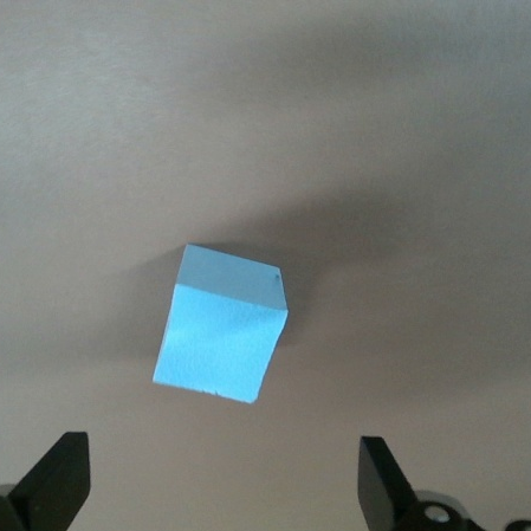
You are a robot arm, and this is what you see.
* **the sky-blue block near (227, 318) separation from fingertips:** 8.2 cm
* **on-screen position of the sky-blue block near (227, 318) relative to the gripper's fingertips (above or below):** above
